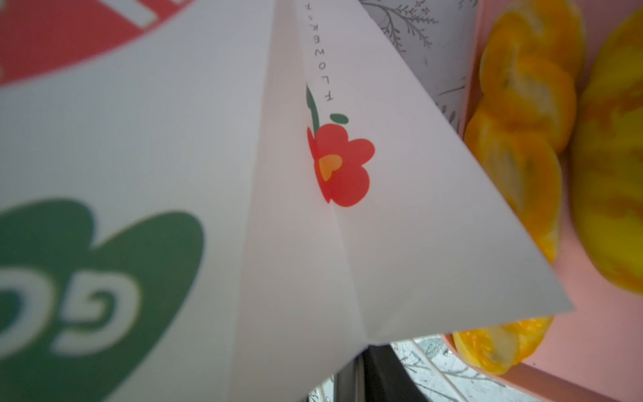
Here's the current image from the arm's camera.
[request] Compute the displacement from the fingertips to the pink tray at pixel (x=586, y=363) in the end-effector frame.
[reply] right by 0.156 m, down by 0.053 m, forward by 0.012 m
